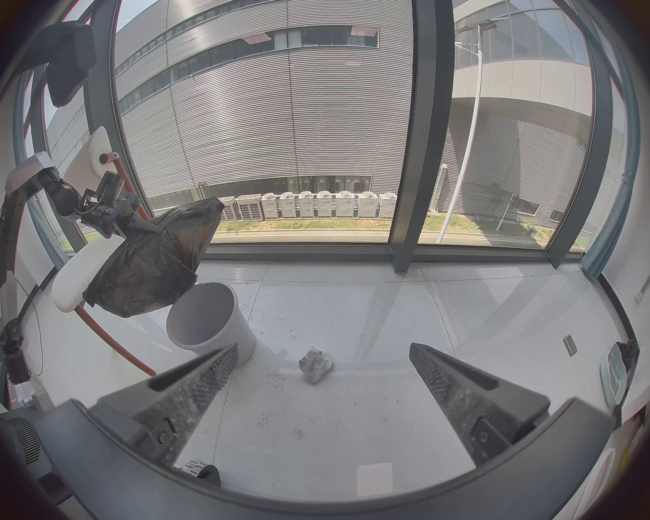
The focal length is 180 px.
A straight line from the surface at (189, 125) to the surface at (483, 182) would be 56 in long.
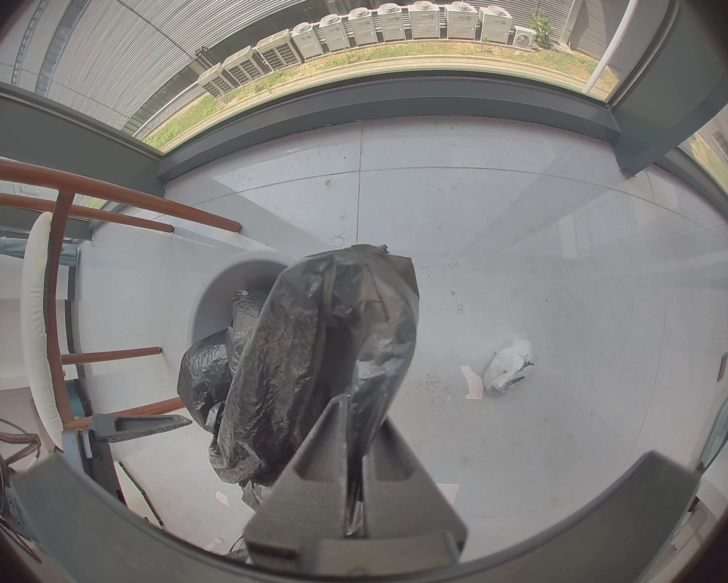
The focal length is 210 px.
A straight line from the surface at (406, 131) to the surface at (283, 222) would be 13 in long.
